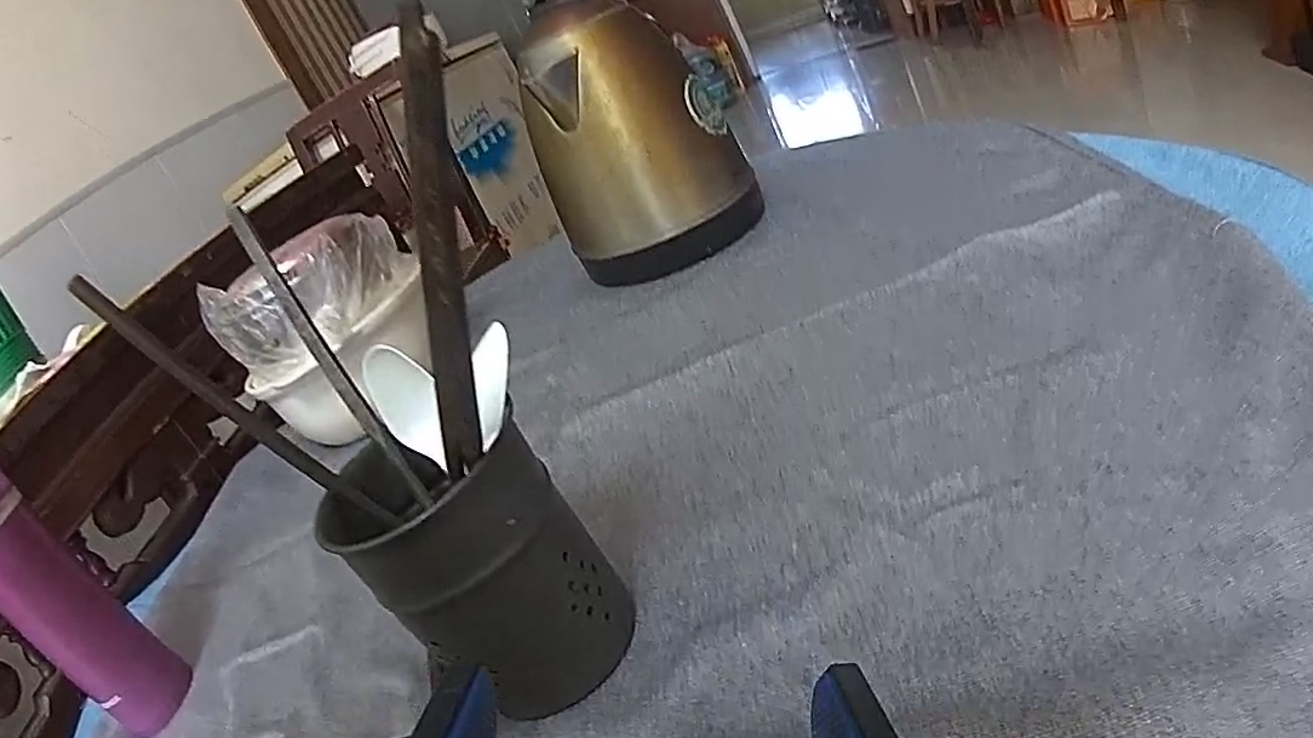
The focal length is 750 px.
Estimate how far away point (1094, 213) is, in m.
0.347
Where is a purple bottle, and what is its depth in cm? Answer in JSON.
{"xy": [52, 573], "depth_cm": 32.6}
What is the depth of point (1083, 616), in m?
0.196
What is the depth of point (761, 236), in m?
0.516
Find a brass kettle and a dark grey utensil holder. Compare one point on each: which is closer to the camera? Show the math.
Brass kettle: at (644, 169), depth ~ 48.5 cm
Dark grey utensil holder: at (497, 573), depth ~ 22.6 cm
Comparison: 22.6 < 48.5
Answer: dark grey utensil holder
